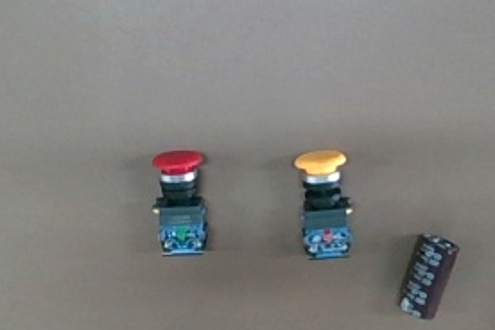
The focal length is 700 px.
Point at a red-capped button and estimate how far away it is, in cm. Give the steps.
Pixel: (174, 160)
Opposite edges: (153, 163), (201, 163)
Apparent span = 201 - 153 = 48 px
Real span ~ 3.7 cm
Depth = focal length * real span / apparent span = 700 * 3.7 / 48 = 54.0 cm
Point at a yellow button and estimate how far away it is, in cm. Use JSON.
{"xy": [314, 164], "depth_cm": 52.2}
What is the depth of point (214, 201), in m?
0.559
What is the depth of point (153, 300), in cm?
57.6
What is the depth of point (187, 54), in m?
0.537
